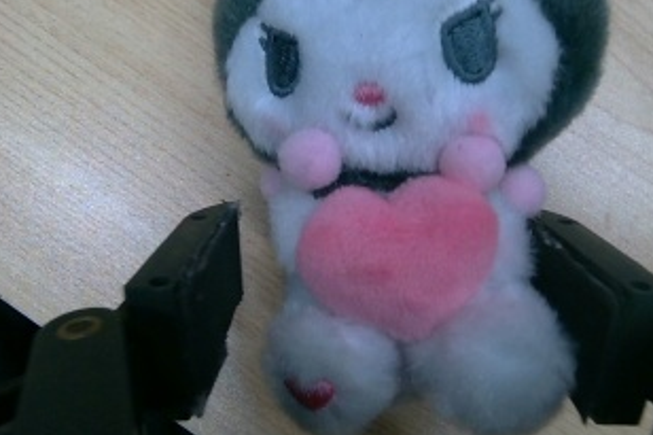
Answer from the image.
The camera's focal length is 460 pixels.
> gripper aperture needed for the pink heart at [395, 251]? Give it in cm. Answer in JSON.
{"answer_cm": 2.8}
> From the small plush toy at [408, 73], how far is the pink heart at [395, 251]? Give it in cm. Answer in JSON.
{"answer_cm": 2.7}
